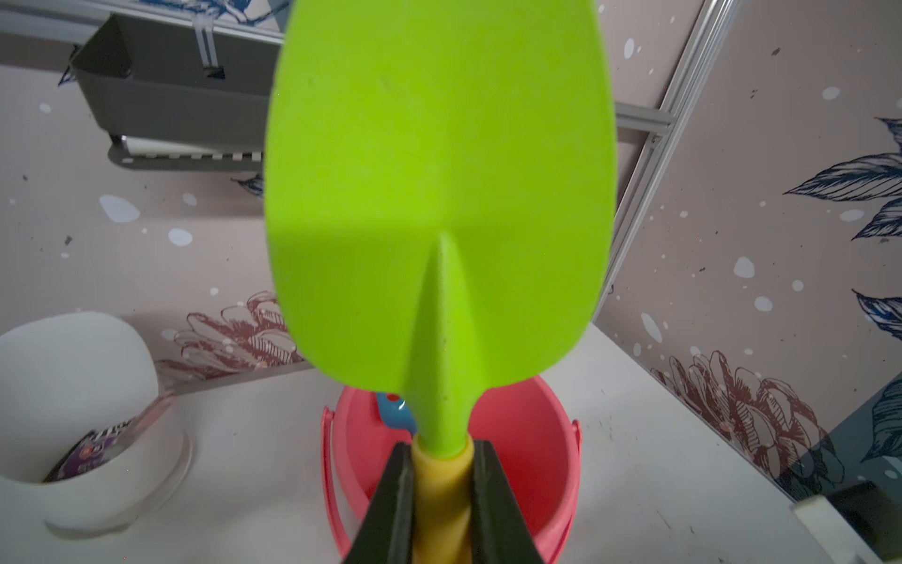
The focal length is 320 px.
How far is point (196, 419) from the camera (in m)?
0.42
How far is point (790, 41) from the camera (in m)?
0.47
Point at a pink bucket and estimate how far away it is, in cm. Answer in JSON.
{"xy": [521, 443], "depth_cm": 34.0}
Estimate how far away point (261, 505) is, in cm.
35.5
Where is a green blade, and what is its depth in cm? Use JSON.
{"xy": [443, 167], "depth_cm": 5.6}
